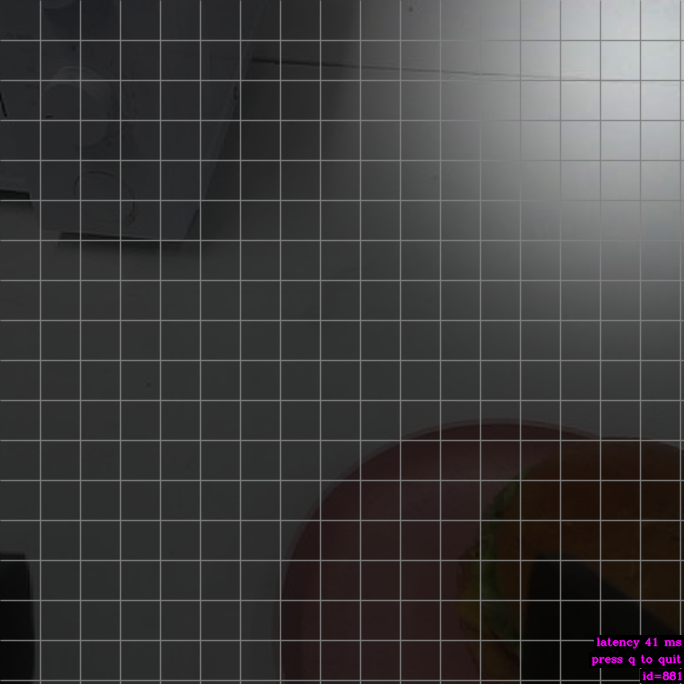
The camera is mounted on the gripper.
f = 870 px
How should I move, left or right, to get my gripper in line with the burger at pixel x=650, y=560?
Right

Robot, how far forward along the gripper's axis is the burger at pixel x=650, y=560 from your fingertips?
143 millimetres

